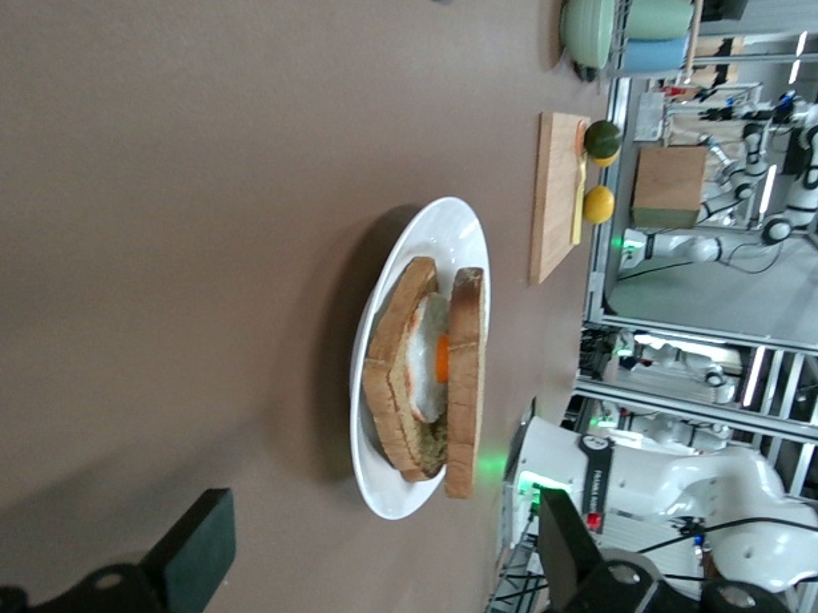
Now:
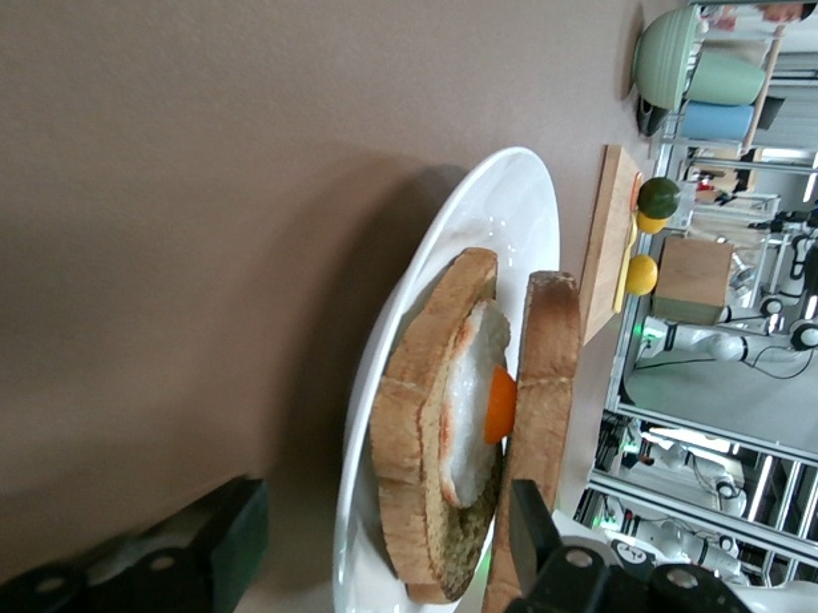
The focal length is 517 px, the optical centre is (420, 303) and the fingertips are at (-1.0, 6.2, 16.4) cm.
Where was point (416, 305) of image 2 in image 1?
[383, 305]
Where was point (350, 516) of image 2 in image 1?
[358, 433]
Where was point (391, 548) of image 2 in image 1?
[387, 450]
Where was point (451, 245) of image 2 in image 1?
[404, 259]
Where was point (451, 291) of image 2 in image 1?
[404, 294]
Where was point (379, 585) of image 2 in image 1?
[384, 474]
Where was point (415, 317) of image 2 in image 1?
[383, 315]
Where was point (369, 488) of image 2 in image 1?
[368, 418]
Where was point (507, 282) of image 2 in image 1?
[447, 271]
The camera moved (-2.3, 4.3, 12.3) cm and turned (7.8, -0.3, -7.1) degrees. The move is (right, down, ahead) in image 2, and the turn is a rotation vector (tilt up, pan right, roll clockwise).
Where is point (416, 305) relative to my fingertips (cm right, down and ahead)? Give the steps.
In image 1: (383, 305)
Lens distortion: small
With the camera's turn undone = (383, 305) rotated by (-7.8, 0.3, 7.1) degrees = (381, 371)
Parallax in y = 371 - 305 = 66 px
Pixels from centre = 371 - 303 = 68 px
Depth = (focal length * move down - pixels from centre * move ahead) / parallax = (517 * 4.3 - 68 * 12.3) / 66 = (2223.1 - 836.4) / 66 = 1386.7 / 66 = 21.0 cm
Right of the camera = (x - centre x) * depth / focal length = (416 - 420) * 21.0 / 517 = -0.2 cm
Down from the camera = (y - centre y) * depth / focal length = (305 - 303) * 21.0 / 517 = 0.1 cm
From the fingertips = (right, down, depth) - fingertips = (-0.2, 0.1, 21.0) - (-1.0, 6.2, 16.4) = (0.8, -6.1, 4.6) cm
Between the fingers? no
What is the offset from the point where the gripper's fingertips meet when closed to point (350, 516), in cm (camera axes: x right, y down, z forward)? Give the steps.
In image 1: (358, 433)
Lens distortion: small, but there's too little parallax to triangulate reliably
Depth ~ 14.4 cm
Right of the camera = (x - centre x) * depth / focal length = (350 - 420) * 14.4 / 517 = -1.9 cm
Down from the camera = (y - centre y) * depth / focal length = (516 - 303) * 14.4 / 517 = 5.9 cm
From the fingertips = (right, down, depth) - fingertips = (-1.9, 5.9, 14.4) - (-1.0, 6.2, 16.4) = (-0.9, -0.3, -2.0) cm
Between the fingers? yes
